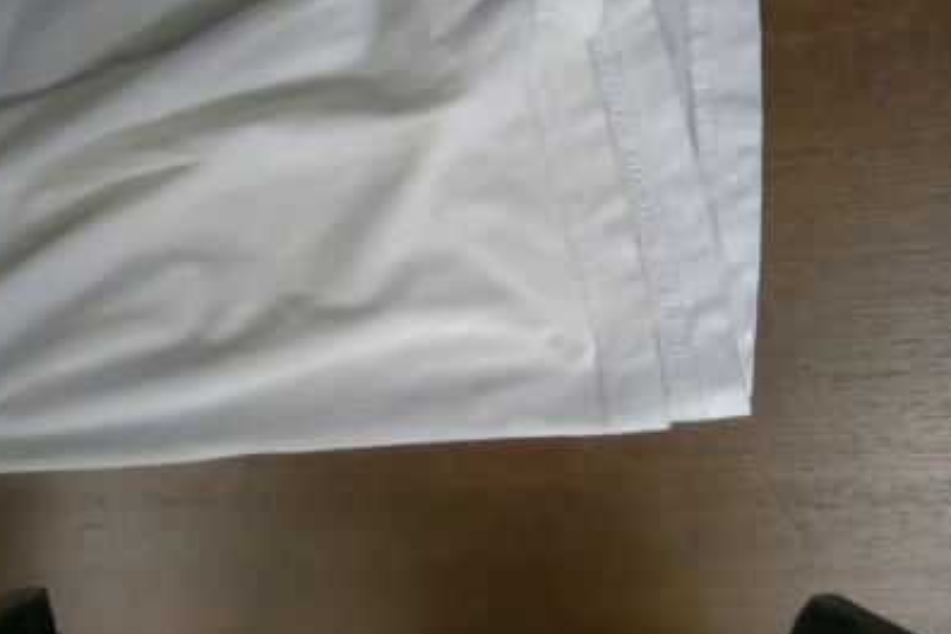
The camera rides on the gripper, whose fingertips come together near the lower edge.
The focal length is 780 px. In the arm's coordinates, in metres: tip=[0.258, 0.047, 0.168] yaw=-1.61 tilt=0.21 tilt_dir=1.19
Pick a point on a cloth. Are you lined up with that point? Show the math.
Cloth: at (150, 190)
Going straight down, the gripper lands at: (531, 264)
Error right in the picture ≈ -0.137 m
Error up in the picture ≈ 0.020 m
Picture right, in the arm's axes = (cos(yaw), sin(yaw)) = (cos(-1.61), sin(-1.61)) = (-0.039, -0.999)
Picture up, in the arm's axes = (-sin(yaw), cos(yaw)) = (0.999, -0.039)
Move = error right × picture right + error up × picture up = -0.137 × (-0.039, -0.999) + 0.020 × (0.999, -0.039) = (0.025, 0.136) m
New position = tip + move = (0.258, 0.047) + (0.025, 0.136) = (0.283, 0.183) m
Distance to move = √(0.025² + 0.136²) = 0.138 m
Lined up (within 0.02 m)? 0.138 ≥ 0.02, so no
